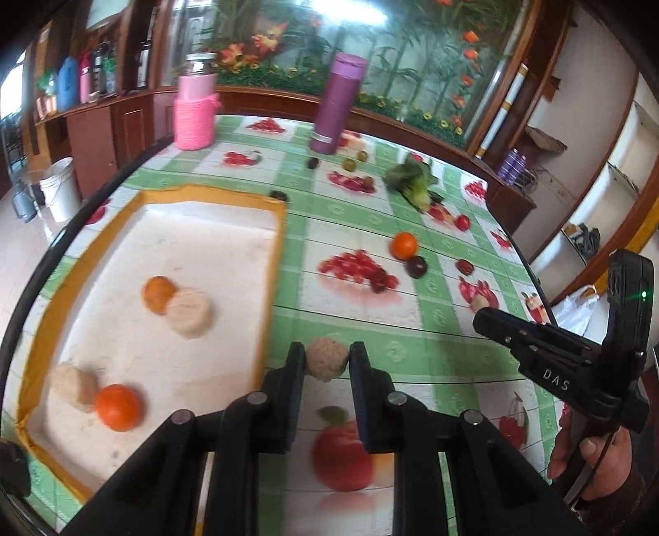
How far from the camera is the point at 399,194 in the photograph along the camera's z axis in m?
0.442

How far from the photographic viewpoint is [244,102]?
36.83 inches

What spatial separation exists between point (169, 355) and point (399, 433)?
0.177 meters

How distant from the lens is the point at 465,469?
0.151 feet

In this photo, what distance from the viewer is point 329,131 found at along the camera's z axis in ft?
1.427

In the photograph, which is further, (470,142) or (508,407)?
(470,142)

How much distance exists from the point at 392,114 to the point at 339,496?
1430 millimetres

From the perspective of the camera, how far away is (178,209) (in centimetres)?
25.0

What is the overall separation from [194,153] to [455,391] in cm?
51.7

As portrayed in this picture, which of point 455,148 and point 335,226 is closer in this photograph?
point 335,226

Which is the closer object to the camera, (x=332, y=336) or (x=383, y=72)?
(x=332, y=336)

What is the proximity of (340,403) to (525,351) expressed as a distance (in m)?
0.143

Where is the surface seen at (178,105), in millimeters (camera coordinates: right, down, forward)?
(-250, -302, 294)

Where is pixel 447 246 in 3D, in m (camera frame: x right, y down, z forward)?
(0.199, -0.062, 0.377)

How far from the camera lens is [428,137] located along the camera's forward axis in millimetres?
1093

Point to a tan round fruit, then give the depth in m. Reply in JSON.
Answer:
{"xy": [328, 364], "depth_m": 0.116}

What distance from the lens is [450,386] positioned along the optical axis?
0.217 metres

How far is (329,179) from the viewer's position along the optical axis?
403 mm

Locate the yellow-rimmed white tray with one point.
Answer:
(272, 264)
